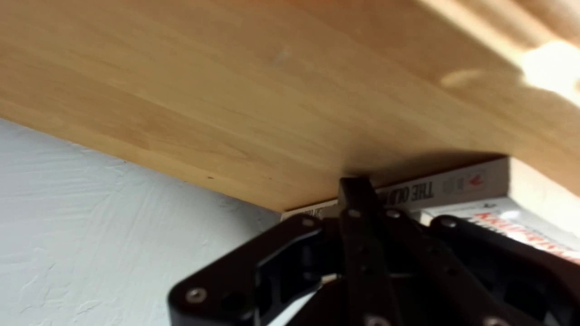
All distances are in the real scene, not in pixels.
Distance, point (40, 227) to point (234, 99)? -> 203 mm.
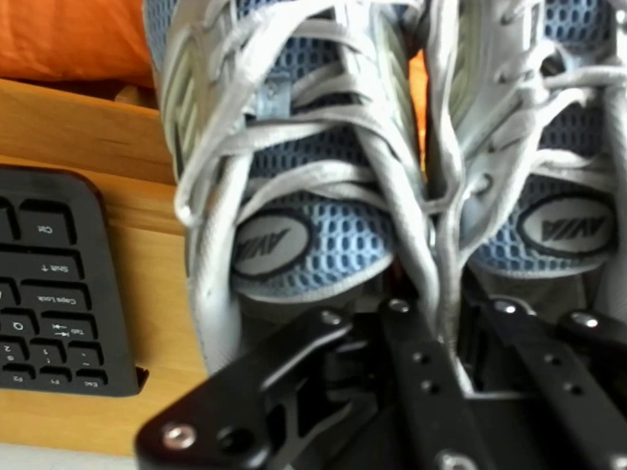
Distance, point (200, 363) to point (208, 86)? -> 207 mm.
